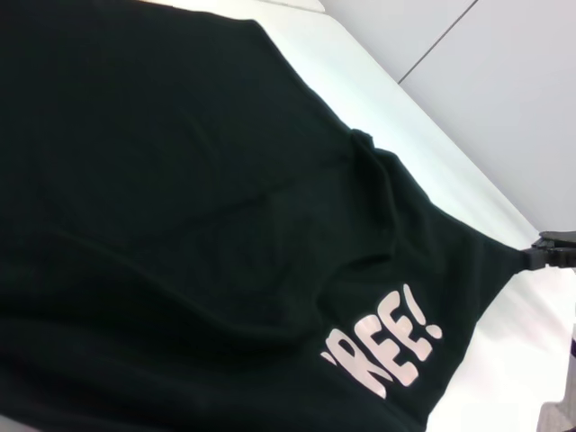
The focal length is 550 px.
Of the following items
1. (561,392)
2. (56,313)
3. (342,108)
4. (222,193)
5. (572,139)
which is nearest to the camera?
(56,313)

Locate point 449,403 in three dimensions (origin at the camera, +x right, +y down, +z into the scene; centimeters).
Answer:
(11.9, 13.1, 39.3)

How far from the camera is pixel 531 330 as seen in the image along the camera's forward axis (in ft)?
1.876

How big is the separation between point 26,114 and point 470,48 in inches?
28.13

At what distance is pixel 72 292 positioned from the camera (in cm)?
25.5

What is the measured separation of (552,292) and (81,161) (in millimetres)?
603

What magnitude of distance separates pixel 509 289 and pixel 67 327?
0.505 metres

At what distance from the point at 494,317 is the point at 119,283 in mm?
398

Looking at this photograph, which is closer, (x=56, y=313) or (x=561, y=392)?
(x=56, y=313)

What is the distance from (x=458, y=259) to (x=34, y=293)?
38.3cm

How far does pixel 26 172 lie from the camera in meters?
0.293

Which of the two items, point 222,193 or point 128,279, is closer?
point 128,279

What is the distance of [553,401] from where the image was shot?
19.57 inches

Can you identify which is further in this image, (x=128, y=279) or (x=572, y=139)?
(x=572, y=139)

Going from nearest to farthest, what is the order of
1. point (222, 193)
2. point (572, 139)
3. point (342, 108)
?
point (222, 193)
point (342, 108)
point (572, 139)

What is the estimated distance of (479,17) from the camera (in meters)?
0.831

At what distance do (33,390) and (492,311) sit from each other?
44.5 centimetres

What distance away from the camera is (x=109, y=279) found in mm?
268

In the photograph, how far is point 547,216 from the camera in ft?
2.806

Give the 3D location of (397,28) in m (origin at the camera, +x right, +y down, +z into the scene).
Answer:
(0.186, -0.308, 0.893)

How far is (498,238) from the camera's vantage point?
2.305 ft

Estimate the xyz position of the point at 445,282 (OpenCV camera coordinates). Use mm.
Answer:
(145, 57, 492)

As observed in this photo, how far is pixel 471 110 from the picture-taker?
2.859 ft
